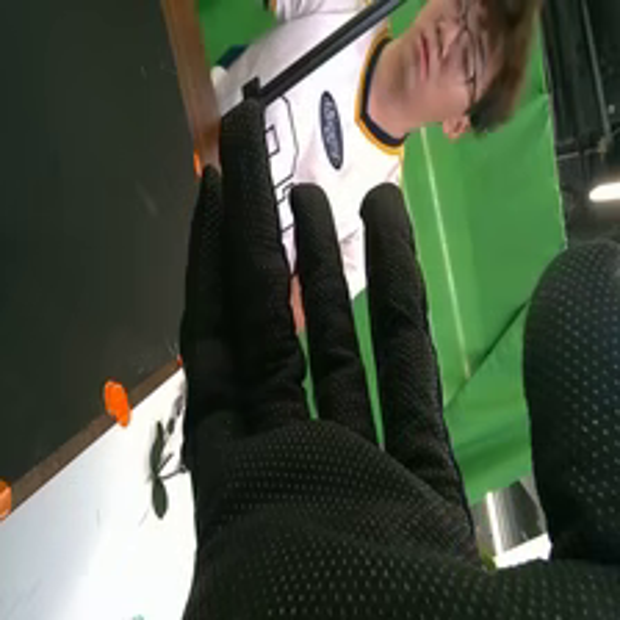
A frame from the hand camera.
From where this photo was taken, how far away is the dark leafy sprig @ (159, 496)? Answer in centimetres. A rough figure will do. Just the number.
Answer:
22
At what distance from the camera does the spot at (51, 527) appear? Answer in centimetres. A rough figure will do. Just the number.
Answer:
15
Which of the spot at (1, 330) or the spot at (471, 463) is the shorter distance from the camera?
Answer:
spot at (1, 330)
Range to the spot at (134, 109)? Answer in centimetres. A rough figure will do. Just the number.
Answer:
28
49 cm: is the spot at (214, 51) farther than that from the camera?
Answer:
Yes
